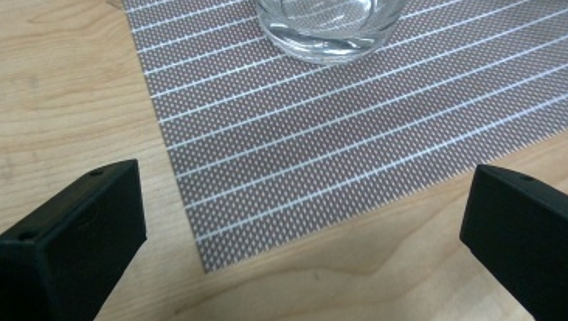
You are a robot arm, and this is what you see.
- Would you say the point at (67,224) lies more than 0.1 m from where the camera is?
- Nope
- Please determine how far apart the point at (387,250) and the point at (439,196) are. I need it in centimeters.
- About 3 cm.
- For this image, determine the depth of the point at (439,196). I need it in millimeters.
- Around 130 mm.
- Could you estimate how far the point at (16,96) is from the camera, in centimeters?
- Somewhere near 14 cm.
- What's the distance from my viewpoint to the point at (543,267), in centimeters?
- That's 7 cm.
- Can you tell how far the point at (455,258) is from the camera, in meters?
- Approximately 0.12 m.
